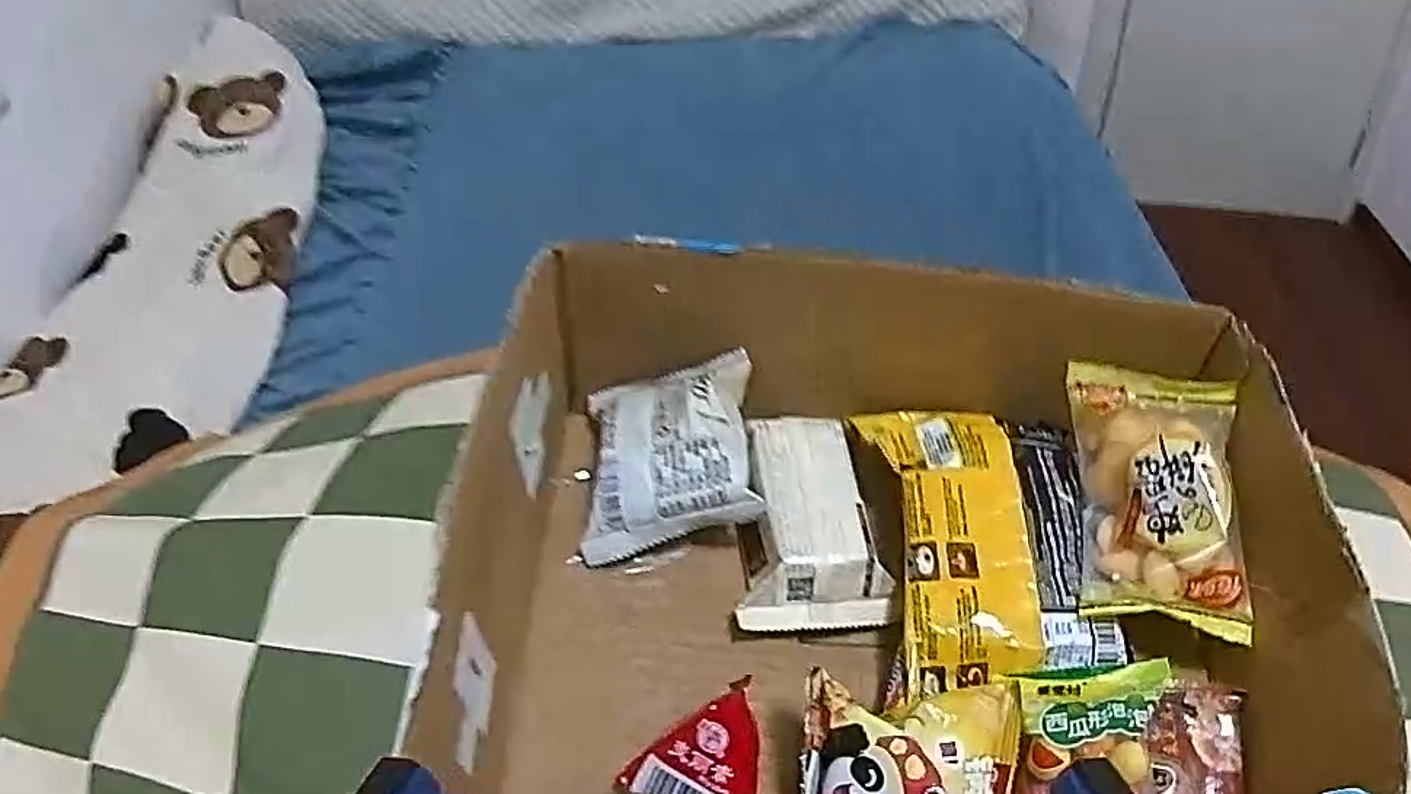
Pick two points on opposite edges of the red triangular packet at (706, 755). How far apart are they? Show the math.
True size ≈ 4.4 cm
Opposite edges: (639, 752), (759, 758)
Size in the image = √((759 - 639)² + (758 - 752)²) = 120 px
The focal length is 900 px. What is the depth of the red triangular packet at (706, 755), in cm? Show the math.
Distance from the camera = focal length · true size / size in the image = 900 · 4.4 / 120 = 33.0 cm
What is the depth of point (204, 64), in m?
1.110
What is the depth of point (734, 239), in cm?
109.0
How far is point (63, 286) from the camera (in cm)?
95.3
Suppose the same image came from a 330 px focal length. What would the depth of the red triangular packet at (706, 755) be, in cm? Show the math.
Distance from the camera = focal length · true size / size in the image = 330 · 4.4 / 120 = 12.1 cm
